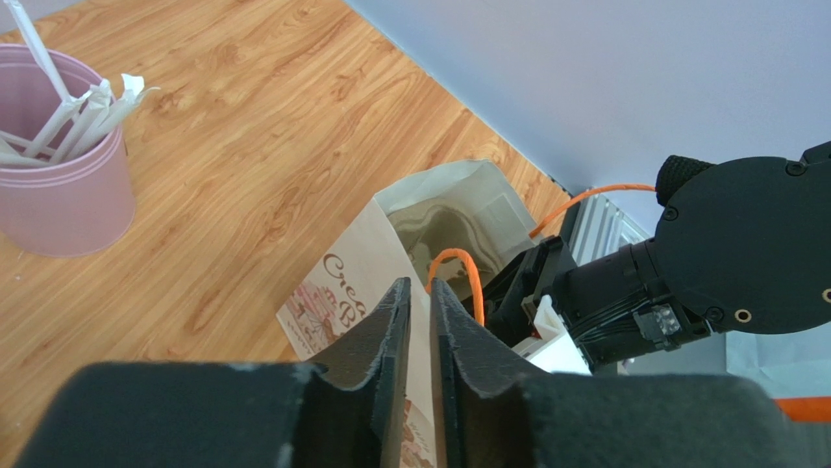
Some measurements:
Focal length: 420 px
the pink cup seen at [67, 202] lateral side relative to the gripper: Left
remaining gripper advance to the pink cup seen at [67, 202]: 14.1 centimetres
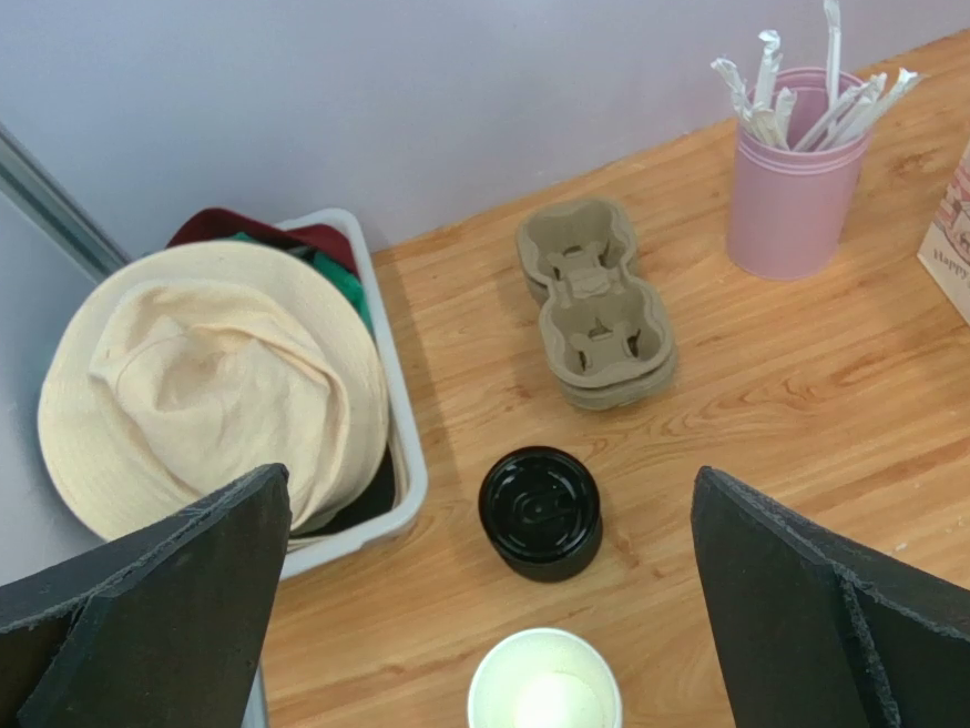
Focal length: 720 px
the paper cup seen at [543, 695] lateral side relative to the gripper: Right
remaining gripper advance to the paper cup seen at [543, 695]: 8.0 centimetres
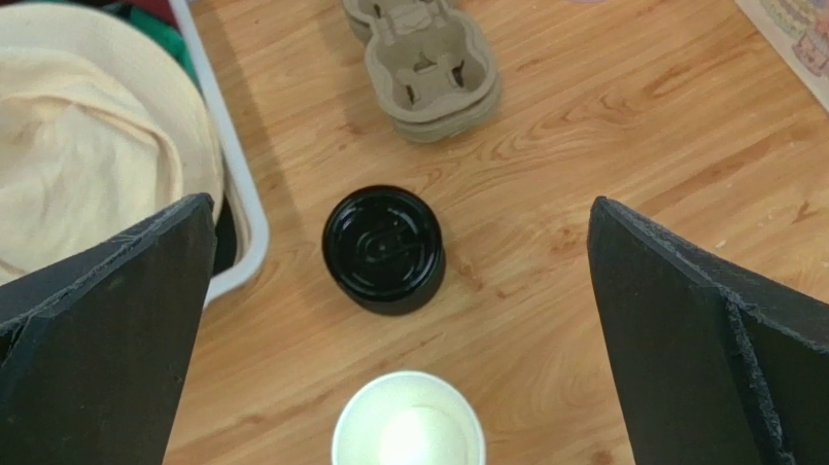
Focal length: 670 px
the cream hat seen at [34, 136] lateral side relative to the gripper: Left
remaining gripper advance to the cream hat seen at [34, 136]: 21.1 centimetres
